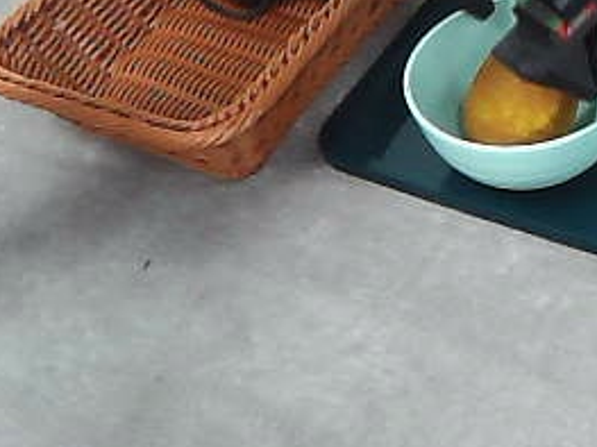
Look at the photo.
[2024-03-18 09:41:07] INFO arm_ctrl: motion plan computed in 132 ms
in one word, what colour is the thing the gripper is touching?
yellow
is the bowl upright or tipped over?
the bowl is upright.
Can you tell how far the fruit at x=500, y=110 is from the camera? Answer in a sentence.
From the lens, the fruit at x=500, y=110 is about 508 mm away.
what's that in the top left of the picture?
a brown wicker basket
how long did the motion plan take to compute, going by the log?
it took 132 ms.
